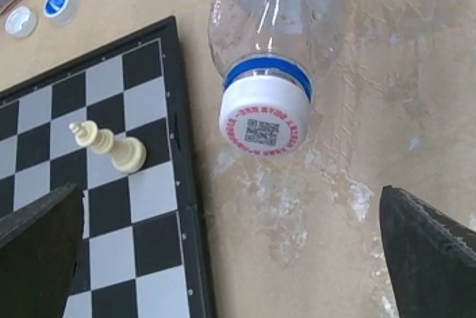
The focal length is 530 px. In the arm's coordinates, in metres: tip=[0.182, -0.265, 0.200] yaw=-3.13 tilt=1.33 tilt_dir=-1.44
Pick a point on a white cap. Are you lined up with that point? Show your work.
White cap: pixel (264, 107)
Where the gripper would land if it went straight down: (380, 290)
Gap right in the picture ≈ 0.007 m (measured in the arm's xy plane; from this camera angle, the point appears left of the landing spot)
Gap up in the picture ≈ 0.032 m
Picture right, in the arm's axes = (cos(yaw), sin(yaw)) = (cos(-3.13), sin(-3.13)) = (-1.000, -0.012)
Picture up, in the arm's axes = (-sin(yaw), cos(yaw)) = (0.012, -1.000)
Move = gap right * picture right + gap up * picture up = 0.007 * (-1.000, -0.012) + 0.032 * (0.012, -1.000) = (-0.007, -0.032) m
Target = tip + move = (0.182, -0.265) + (-0.007, -0.032) = (0.175, -0.297) m
Length of the move = sqrt((-0.007)^2 + (-0.032)^2) = 0.033 m
Lined up (within 0.02 m)? 0.033 >= 0.02, so no
